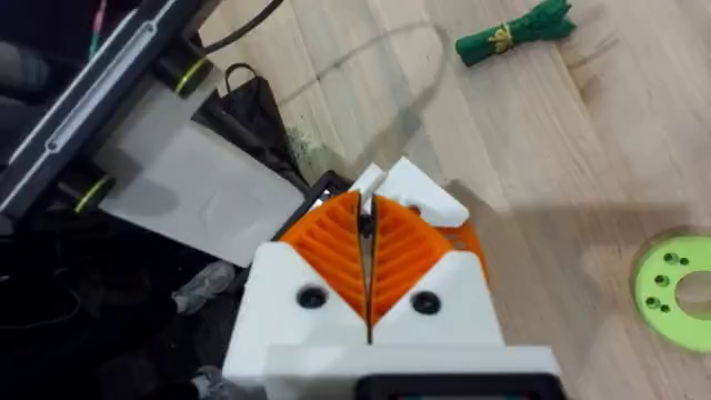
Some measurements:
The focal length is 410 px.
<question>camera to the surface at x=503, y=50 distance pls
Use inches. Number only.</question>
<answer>14.9</answer>
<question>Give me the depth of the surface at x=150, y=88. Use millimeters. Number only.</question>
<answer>166</answer>
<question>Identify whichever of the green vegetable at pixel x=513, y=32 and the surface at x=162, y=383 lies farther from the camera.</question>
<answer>surface at x=162, y=383</answer>
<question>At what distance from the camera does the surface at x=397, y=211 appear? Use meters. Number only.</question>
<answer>0.162</answer>
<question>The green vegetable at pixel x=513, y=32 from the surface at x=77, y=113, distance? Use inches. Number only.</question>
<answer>13.6</answer>
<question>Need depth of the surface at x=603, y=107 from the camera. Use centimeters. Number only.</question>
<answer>35.4</answer>
